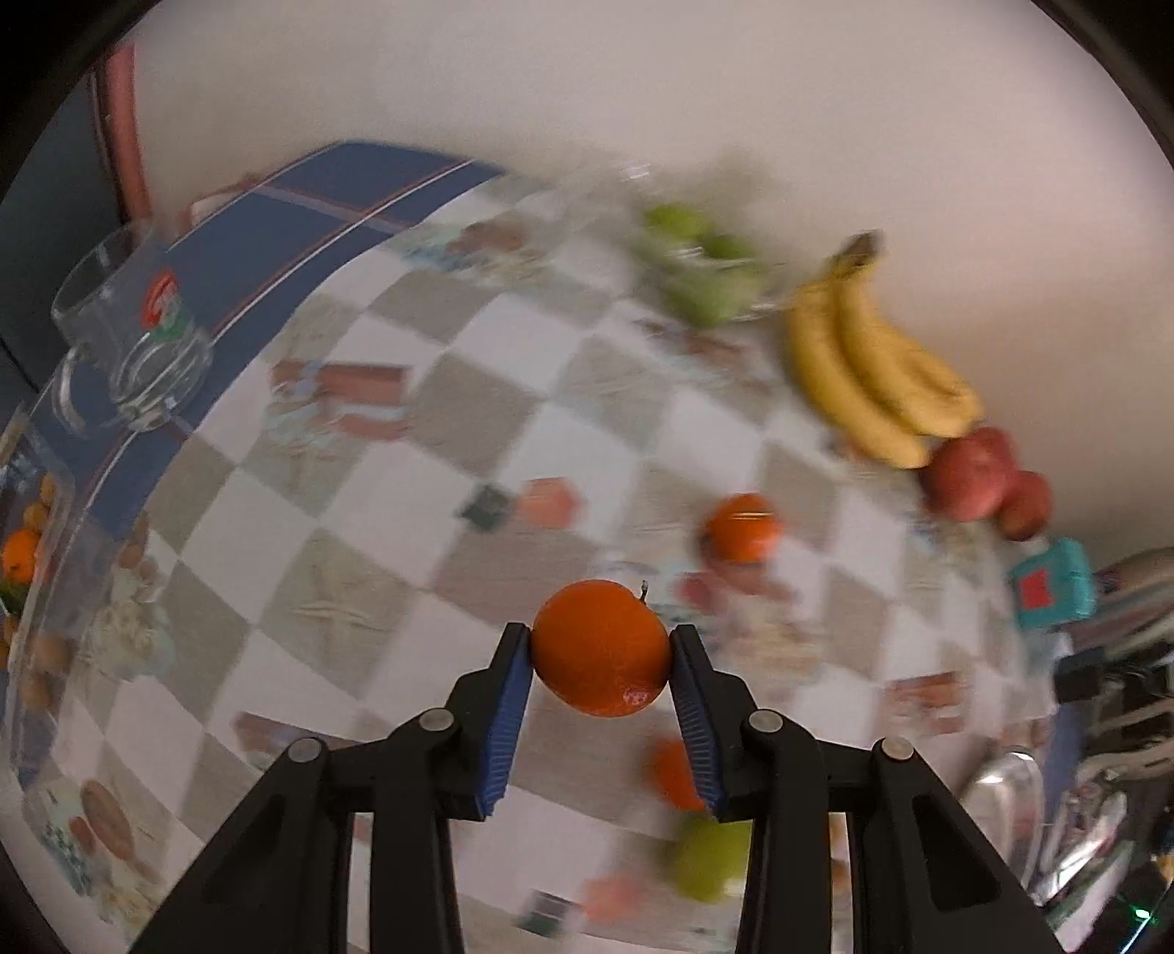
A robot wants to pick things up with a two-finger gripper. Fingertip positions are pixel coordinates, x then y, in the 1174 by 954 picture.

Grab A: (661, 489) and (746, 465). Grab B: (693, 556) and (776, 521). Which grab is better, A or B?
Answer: B

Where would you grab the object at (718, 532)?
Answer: [[707, 492], [765, 578]]

